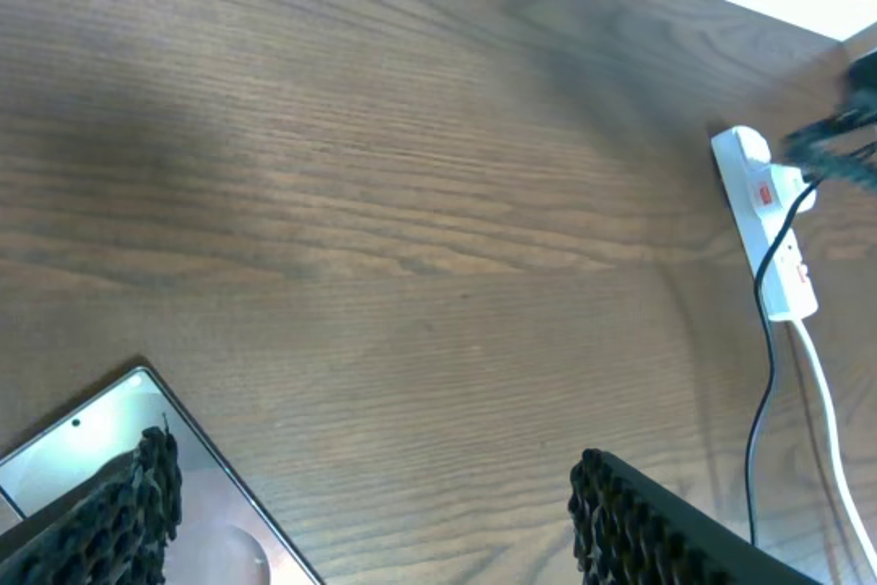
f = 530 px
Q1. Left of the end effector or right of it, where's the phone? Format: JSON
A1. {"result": "left"}

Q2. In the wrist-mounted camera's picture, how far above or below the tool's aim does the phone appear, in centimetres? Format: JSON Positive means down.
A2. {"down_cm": 15.3}

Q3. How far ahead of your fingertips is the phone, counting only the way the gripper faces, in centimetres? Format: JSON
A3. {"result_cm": 10.4}

